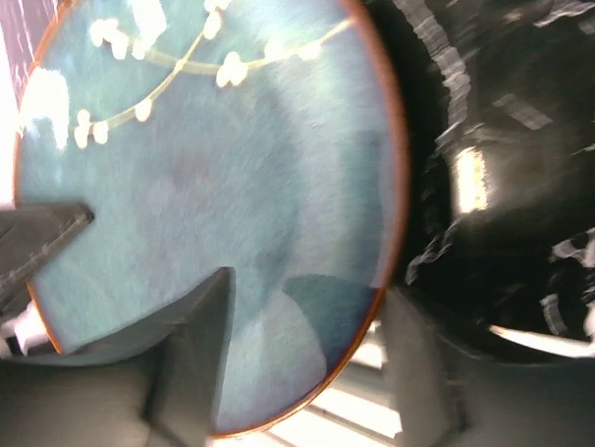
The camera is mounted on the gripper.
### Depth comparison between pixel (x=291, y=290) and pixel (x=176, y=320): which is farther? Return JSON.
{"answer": "pixel (x=291, y=290)"}

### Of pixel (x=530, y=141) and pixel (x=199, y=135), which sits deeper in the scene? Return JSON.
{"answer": "pixel (x=199, y=135)"}

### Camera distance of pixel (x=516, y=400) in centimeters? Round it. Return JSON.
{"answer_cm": 5}

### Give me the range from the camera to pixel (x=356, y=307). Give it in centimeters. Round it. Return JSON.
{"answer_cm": 13}

